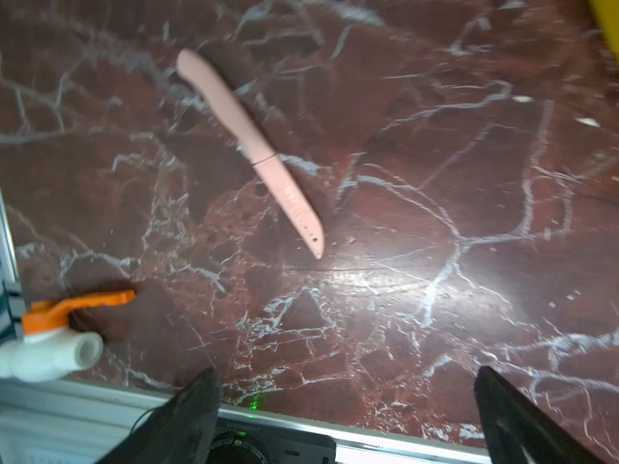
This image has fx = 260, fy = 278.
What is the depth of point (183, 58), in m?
0.182
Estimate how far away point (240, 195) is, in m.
0.215
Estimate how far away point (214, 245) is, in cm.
22.8
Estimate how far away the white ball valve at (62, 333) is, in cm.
22.8
